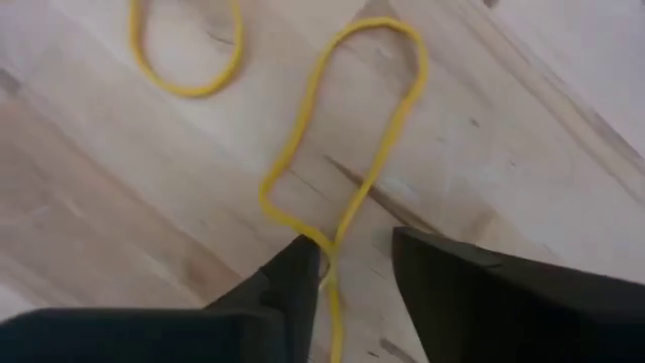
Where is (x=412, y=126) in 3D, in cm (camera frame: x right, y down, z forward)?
(2.7, -1.7, 9.8)

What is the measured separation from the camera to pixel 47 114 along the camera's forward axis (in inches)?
3.70

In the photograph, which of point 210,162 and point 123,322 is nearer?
point 123,322

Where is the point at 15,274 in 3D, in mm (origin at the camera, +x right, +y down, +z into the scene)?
(-94, 28, 98)

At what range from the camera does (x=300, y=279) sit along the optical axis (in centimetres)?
7.5

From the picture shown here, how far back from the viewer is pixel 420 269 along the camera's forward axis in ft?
0.25

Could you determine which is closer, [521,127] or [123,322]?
[123,322]

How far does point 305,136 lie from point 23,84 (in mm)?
82

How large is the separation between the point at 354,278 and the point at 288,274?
35mm

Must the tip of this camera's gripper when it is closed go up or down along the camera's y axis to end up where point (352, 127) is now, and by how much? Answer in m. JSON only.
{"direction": "up", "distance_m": 0.035}

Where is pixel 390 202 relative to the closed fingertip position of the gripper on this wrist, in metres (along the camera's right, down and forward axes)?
(0.010, -0.013, -0.009)

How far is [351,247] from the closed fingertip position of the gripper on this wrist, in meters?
0.009

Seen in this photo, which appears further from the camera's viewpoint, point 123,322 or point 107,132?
point 107,132

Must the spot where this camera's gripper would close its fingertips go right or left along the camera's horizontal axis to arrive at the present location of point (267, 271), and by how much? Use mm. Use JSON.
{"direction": "left", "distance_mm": 23}

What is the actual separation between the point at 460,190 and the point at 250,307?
0.07m

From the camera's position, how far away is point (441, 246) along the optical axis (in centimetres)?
7.8

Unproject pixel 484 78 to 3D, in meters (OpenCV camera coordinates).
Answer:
(0.048, -0.032, 0.097)

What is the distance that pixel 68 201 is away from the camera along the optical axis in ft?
0.32

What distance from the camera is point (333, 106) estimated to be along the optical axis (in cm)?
9.6

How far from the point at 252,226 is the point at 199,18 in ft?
0.20

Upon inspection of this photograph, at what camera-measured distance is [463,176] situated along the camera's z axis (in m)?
0.10

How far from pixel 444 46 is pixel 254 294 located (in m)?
0.09

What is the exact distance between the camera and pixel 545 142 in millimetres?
99

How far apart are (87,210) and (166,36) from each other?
0.186ft

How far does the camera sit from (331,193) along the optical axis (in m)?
0.10
